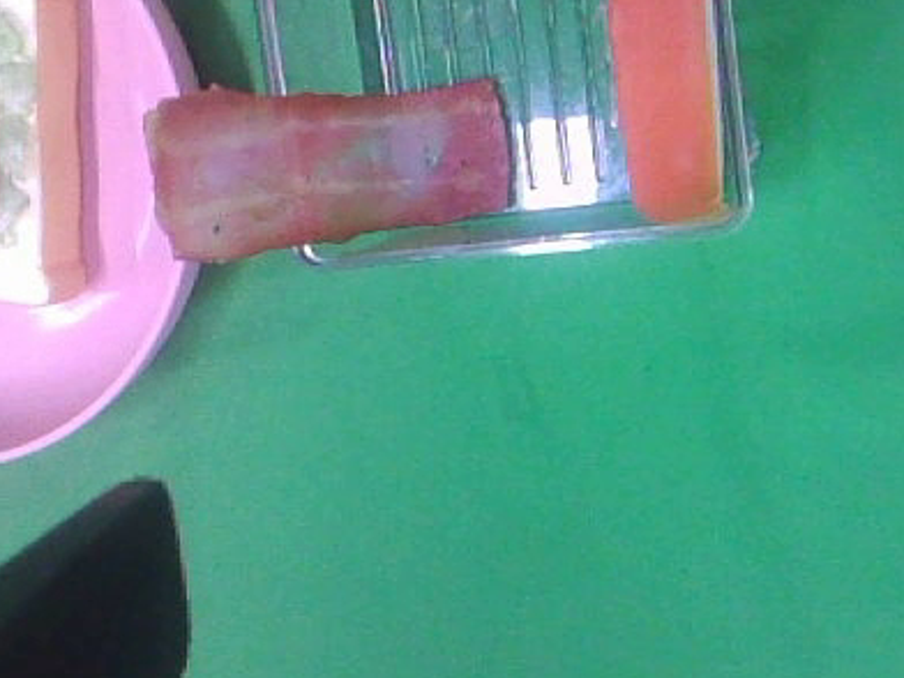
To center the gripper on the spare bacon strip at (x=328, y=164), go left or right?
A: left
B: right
A: left

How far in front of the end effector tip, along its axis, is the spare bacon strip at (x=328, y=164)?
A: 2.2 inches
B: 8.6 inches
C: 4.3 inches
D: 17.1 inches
B: 8.6 inches

